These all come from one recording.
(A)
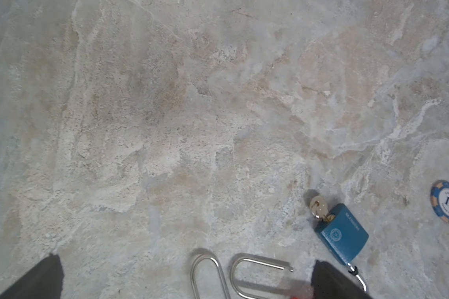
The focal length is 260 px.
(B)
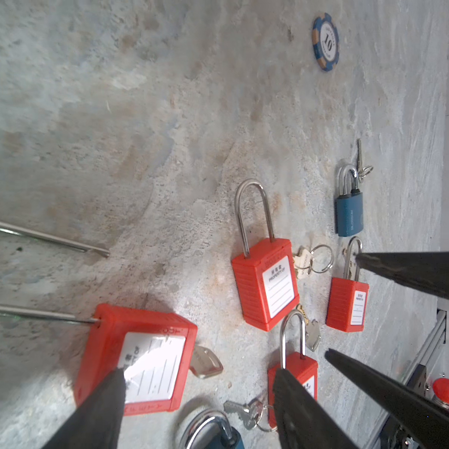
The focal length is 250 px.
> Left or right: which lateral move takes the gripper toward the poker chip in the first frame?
right
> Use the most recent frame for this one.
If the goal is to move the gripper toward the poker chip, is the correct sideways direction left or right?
right
